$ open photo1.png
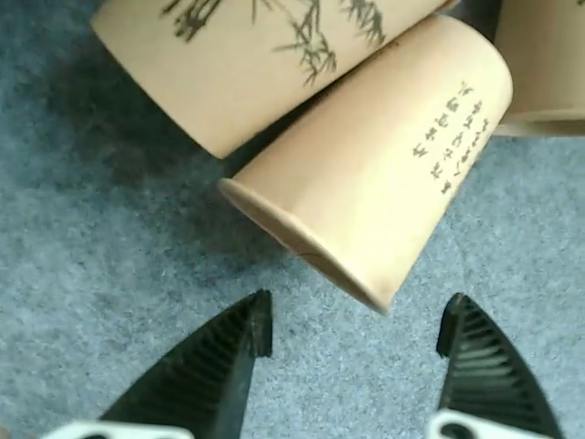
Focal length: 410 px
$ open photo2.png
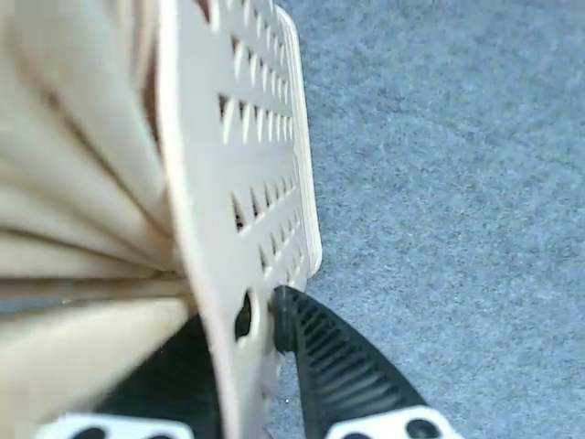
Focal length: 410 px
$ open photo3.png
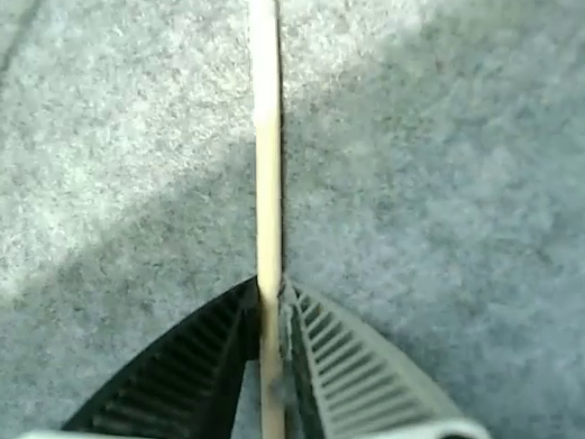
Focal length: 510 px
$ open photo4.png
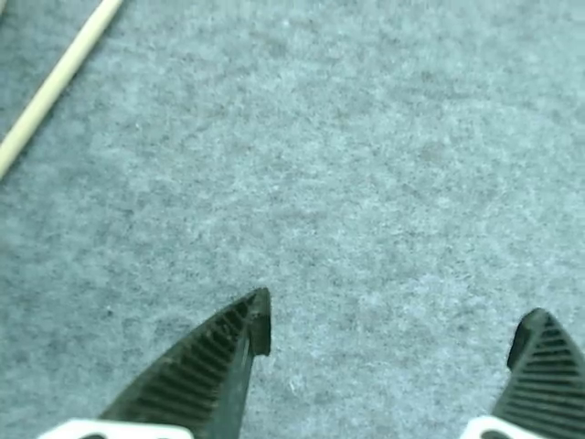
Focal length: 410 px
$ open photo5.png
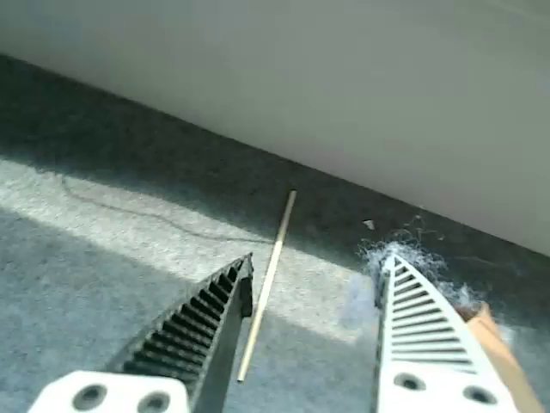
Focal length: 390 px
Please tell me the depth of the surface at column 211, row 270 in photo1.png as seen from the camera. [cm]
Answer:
17.6 centimetres.
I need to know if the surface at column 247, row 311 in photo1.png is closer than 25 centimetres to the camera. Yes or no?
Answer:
Yes.
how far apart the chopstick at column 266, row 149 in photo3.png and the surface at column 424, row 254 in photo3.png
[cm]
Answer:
4.4 centimetres.
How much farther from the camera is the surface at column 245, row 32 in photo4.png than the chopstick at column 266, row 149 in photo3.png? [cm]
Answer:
5.0 centimetres.
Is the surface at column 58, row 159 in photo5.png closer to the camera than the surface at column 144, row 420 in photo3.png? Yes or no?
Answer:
No.
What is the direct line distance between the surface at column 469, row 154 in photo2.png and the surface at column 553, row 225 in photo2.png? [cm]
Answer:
7.2 centimetres.
